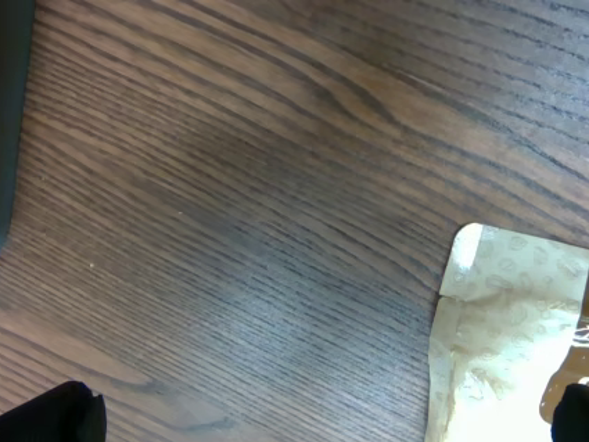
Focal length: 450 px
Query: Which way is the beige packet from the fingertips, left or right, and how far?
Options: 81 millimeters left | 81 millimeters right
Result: 81 millimeters right
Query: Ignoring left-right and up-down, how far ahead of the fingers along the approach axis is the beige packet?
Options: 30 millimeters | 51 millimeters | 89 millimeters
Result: 51 millimeters
